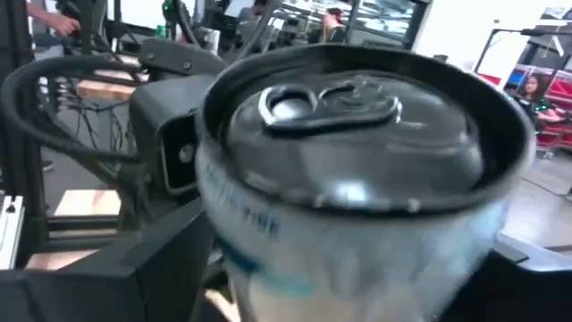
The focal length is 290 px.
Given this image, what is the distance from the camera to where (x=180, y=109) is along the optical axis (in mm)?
137

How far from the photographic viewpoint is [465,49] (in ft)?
12.655

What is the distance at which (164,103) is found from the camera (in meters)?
0.139

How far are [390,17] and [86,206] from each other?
4.024 m

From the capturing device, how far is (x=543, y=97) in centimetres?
347.7

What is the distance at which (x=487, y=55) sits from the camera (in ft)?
12.341

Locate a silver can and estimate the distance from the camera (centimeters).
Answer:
[358, 170], 6.1 centimeters

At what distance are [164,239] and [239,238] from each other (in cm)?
2.2

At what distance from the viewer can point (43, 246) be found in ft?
1.535

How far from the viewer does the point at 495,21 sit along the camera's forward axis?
144.58 inches

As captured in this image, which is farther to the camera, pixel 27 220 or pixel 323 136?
pixel 27 220

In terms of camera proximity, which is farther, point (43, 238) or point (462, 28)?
point (462, 28)

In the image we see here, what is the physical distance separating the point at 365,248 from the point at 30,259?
585mm

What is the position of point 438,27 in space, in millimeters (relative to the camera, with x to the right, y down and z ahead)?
(2046, -1757, 3827)

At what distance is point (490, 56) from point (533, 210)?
6.536ft

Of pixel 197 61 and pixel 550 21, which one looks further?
pixel 550 21

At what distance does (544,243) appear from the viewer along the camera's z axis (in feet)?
8.360

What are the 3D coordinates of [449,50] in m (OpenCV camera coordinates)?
(2.232, -1.476, 3.904)
